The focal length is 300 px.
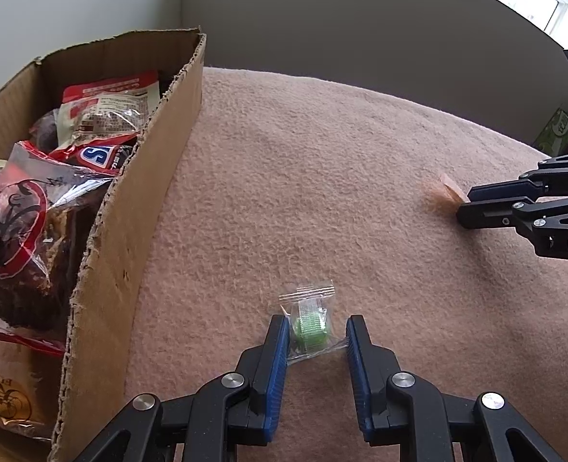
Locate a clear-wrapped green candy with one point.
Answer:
(310, 325)

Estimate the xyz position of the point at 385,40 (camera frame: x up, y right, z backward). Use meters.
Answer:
(0.453, 0.222, -0.565)

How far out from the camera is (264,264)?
0.143 m

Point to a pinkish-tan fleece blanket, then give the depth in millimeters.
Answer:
(323, 177), 183 millimeters

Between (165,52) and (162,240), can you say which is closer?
(162,240)

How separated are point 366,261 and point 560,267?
191 millimetres

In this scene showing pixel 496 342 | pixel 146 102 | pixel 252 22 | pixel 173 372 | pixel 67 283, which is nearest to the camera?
pixel 67 283

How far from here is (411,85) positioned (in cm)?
65.3

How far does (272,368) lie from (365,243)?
95mm

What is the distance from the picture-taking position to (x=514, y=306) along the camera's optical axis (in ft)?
0.468

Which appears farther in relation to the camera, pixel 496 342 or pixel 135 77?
pixel 135 77

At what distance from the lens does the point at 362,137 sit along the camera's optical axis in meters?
0.216

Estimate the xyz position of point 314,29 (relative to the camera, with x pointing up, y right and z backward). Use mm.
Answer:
(460, 56, -562)

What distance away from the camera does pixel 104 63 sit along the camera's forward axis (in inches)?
7.14

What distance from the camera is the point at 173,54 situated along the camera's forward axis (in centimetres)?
18.5

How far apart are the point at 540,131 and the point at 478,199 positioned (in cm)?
92.1

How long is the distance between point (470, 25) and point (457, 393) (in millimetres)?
777

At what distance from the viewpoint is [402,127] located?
23.5cm

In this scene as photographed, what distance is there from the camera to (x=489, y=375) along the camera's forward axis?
11.5 centimetres

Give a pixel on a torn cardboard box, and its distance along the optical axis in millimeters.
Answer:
[139,196], 106 millimeters
